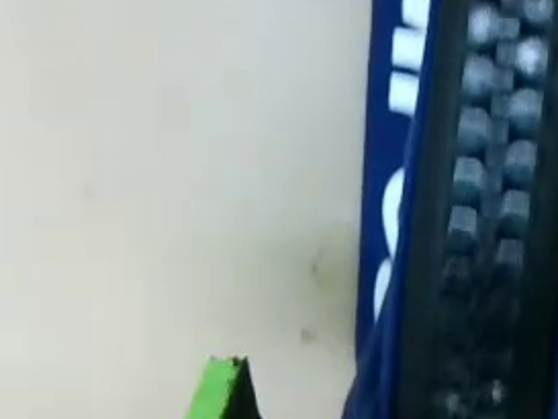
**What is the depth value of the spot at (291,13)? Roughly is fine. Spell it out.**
twenty centimetres

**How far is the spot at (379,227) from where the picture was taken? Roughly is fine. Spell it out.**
twenty-one centimetres

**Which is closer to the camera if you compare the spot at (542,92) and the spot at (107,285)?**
the spot at (542,92)

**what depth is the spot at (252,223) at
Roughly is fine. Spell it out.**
twenty-two centimetres

